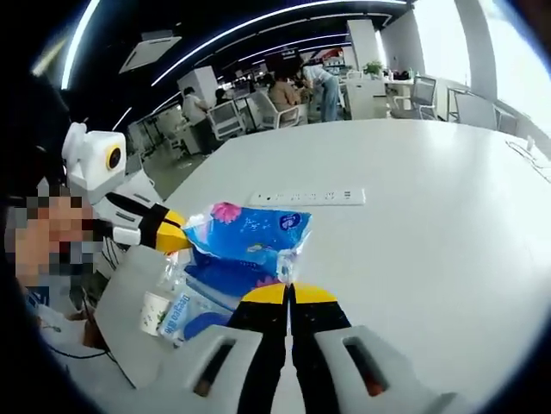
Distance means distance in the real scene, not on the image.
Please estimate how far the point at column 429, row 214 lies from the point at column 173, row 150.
About 512.7cm, straight-line.
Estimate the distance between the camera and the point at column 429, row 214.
28.5cm or so.
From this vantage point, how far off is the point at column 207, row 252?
Around 15.7cm.
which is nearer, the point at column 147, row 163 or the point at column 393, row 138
The point at column 393, row 138 is nearer.
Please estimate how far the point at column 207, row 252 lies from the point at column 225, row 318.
The distance is about 15.3cm.
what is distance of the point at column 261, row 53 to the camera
Looks like 383.9cm.
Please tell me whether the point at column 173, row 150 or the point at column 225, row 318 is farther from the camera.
Farther: the point at column 173, row 150
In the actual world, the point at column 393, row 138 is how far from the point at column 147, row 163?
529.3cm or so.
